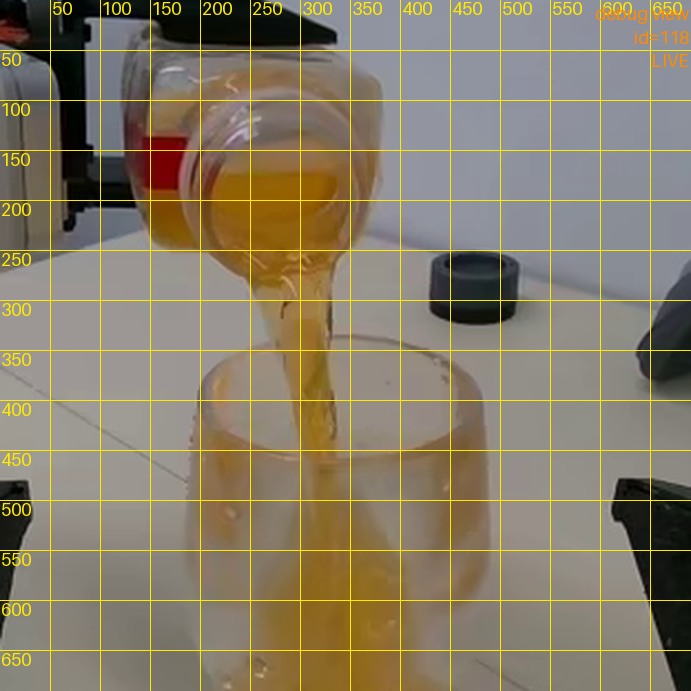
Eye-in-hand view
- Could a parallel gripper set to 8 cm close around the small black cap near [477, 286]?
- Yes.
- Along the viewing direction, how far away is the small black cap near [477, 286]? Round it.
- 63 cm.
